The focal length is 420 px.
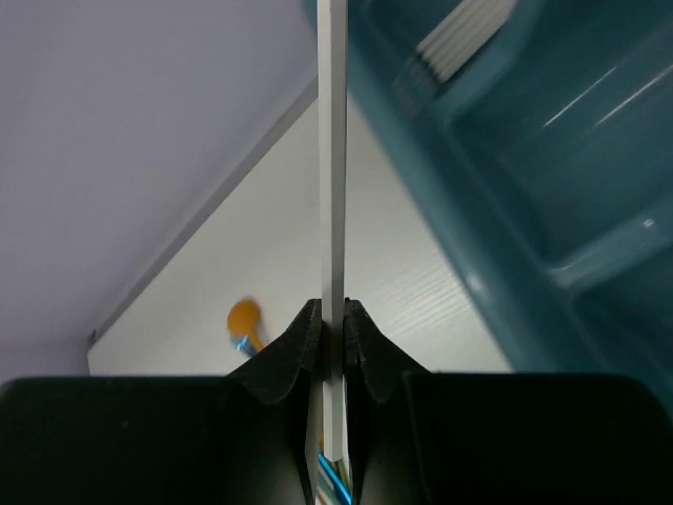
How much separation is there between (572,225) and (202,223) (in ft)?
1.43

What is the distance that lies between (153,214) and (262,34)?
0.29m

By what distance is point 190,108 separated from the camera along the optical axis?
0.42m

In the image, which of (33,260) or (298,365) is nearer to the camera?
(298,365)

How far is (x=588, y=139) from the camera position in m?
0.23

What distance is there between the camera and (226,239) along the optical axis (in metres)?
0.50

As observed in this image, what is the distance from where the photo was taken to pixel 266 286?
440mm

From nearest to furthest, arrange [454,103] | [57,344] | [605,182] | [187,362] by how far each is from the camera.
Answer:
[605,182] < [454,103] < [187,362] < [57,344]

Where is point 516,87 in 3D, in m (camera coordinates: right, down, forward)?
(0.105, -0.093, 0.234)

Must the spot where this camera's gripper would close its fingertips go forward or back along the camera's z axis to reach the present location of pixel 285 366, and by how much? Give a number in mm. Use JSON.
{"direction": "back", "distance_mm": 64}

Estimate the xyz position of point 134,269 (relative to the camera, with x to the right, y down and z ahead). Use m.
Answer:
(-0.318, 0.030, 0.659)

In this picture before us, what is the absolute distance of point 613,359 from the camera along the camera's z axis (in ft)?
0.64

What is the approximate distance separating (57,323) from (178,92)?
22.19 inches

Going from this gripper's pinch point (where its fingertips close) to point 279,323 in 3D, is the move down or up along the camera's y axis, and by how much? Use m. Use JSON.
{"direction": "down", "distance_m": 0.053}

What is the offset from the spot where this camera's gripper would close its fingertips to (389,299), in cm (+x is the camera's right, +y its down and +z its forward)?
(4.6, 1.8, 18.5)

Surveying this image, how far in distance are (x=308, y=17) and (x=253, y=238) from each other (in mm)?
242

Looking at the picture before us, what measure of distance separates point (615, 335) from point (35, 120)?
0.47 m

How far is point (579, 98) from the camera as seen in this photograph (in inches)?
8.99

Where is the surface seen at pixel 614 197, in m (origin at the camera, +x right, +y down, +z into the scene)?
(0.149, -0.028, 0.217)

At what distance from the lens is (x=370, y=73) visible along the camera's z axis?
0.25 m

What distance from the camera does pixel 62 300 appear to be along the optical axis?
2.208ft

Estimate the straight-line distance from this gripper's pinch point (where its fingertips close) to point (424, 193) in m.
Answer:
0.09

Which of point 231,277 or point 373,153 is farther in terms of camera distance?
point 231,277

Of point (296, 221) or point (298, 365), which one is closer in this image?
point (298, 365)

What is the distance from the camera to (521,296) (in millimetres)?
187

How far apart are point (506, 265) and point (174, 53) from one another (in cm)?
33.2

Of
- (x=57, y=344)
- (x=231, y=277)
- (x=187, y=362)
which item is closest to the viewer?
(x=231, y=277)
